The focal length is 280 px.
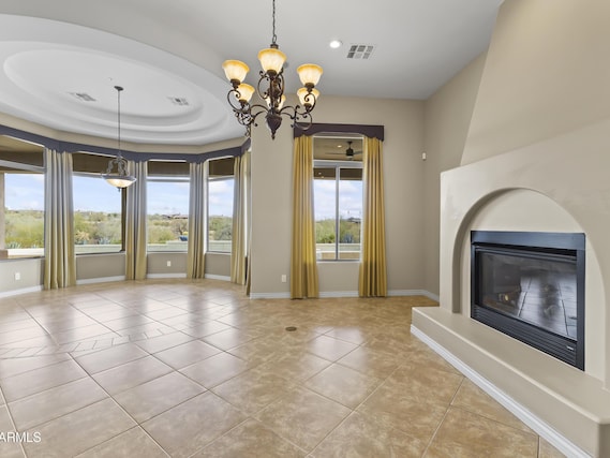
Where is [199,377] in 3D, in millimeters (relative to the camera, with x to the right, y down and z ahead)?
(-896, 1264, 2397)

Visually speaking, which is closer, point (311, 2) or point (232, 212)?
point (311, 2)

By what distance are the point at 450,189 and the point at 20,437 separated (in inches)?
162

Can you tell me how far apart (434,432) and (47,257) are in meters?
7.20

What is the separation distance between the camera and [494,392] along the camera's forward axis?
81.7 inches

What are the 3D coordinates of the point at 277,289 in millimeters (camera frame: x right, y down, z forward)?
(-485, 1049, 4888)

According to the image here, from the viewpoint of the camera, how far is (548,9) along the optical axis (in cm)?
232

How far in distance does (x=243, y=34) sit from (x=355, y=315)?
12.8 ft

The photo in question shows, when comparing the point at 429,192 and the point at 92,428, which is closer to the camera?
the point at 92,428

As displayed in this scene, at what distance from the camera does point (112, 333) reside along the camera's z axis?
338 centimetres

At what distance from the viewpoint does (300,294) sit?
4.84m

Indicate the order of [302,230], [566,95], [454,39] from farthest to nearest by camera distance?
[302,230]
[454,39]
[566,95]

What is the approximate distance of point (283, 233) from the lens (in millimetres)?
4875

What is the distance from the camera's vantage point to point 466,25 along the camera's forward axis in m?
3.15

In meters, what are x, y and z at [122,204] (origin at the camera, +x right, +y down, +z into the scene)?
(-4.45, -0.60, 6.87)

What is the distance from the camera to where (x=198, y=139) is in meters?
6.55

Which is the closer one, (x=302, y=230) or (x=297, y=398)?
(x=297, y=398)

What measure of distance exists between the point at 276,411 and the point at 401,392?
983 millimetres

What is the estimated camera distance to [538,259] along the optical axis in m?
2.32

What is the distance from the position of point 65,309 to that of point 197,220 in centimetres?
312

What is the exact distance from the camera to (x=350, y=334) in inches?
131

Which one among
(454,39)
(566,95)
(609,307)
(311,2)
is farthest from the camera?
(454,39)

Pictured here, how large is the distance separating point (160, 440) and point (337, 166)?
4488mm
